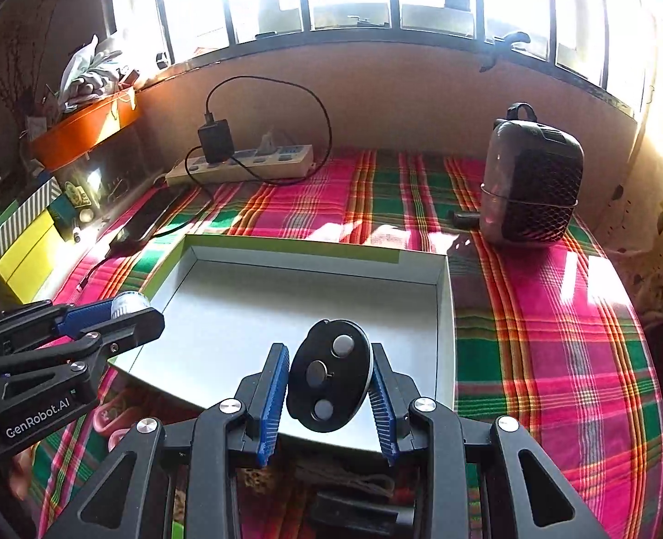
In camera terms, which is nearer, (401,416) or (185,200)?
(401,416)

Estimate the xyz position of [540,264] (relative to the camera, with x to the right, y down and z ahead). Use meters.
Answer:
(0.222, -0.008, 0.241)

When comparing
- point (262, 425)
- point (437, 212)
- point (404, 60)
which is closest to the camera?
point (262, 425)

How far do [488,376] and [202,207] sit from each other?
38.4 cm

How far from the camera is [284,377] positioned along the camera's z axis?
0.334ft

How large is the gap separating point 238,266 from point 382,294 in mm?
137

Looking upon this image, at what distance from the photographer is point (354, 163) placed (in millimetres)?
416

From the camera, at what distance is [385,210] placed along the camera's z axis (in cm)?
31.8

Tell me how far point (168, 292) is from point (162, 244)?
107mm

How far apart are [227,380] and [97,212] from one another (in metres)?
0.482

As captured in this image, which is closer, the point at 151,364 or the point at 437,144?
the point at 151,364

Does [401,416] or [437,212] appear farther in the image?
[437,212]

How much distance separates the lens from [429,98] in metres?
0.376

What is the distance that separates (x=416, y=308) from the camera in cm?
21.3

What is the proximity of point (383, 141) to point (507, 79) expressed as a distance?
252 mm

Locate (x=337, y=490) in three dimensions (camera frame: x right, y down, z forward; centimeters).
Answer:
(0.4, 12.1, 12.1)

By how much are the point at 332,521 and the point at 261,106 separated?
54.5 centimetres

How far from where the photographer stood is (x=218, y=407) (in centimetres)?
7.4

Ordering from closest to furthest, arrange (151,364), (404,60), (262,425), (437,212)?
(262,425) < (151,364) < (437,212) < (404,60)

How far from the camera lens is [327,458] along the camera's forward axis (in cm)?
13.1

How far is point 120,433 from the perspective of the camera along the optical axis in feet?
0.425

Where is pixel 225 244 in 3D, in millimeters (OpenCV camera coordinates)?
(-97, -24, 247)

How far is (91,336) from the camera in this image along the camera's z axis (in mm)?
92
